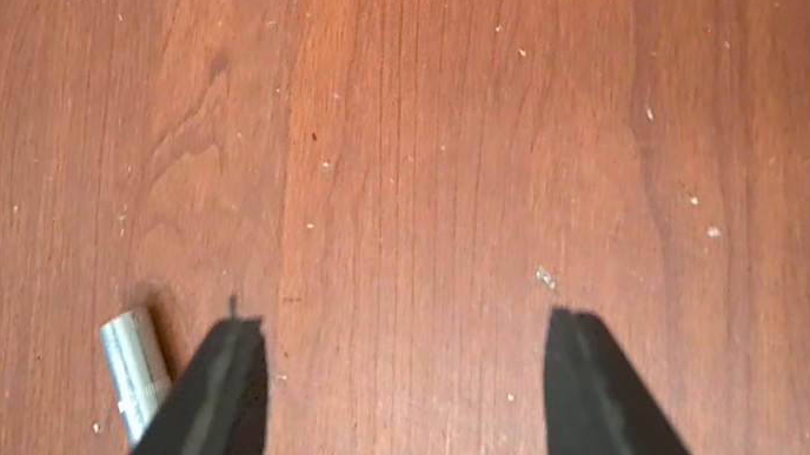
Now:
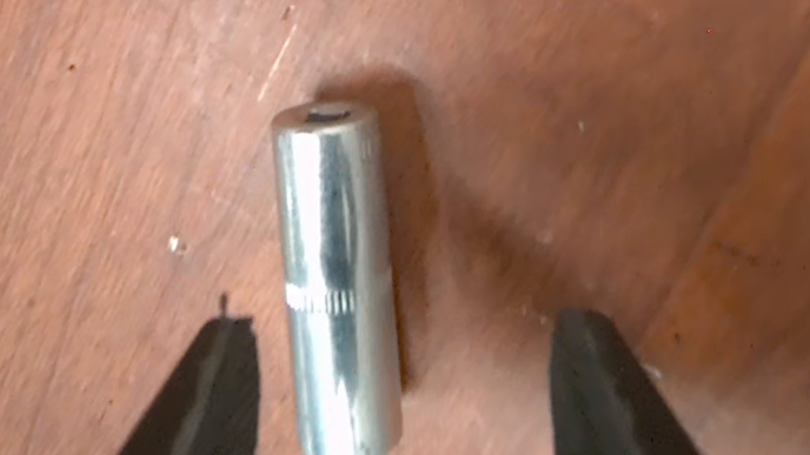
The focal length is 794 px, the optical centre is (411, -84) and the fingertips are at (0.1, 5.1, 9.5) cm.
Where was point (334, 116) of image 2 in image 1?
[125, 310]
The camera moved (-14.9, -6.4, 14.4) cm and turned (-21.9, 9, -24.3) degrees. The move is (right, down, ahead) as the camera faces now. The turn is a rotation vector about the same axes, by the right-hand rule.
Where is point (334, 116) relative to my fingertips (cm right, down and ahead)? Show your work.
Match in image 1: (125, 310)
Lens distortion: small
With the camera's turn undone = (125, 310) rotated by (21.9, -9, 24.3) degrees = (-72, -170)
Shift in x = -72 − 334 = -406 px
Pixels from centre = -72 − 411 = -483 px
Depth = (focal length × move right − pixels from centre × move ahead) / shift = (794 × (-14.9) − (-483) × 14.4) / (-406) = (-11830.6 − (-6955.2)) / (-406) = -4875.4 / (-406) = 12.0 cm
Right of the camera ≈ -1.2 cm
Down from the camera ≈ 2.8 cm
Offset = (right, down, depth) − fingertips = (-1.2, 2.8, 12.0) − (0.1, 5.1, 9.5) = (-1.3, -2.3, 2.5) cm
Between the fingers? no
